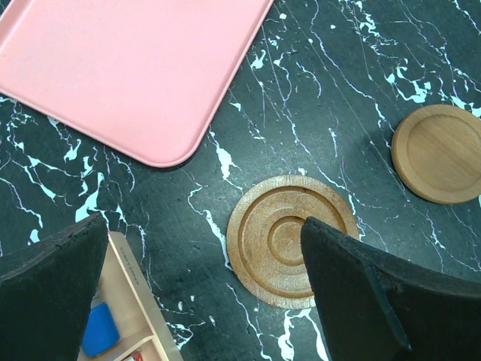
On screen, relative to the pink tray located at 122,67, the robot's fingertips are lower.
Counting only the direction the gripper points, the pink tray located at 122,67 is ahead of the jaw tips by 19.3 cm.
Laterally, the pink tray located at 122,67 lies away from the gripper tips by 7.8 cm left.
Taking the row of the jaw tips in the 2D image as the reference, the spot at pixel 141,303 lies below it.
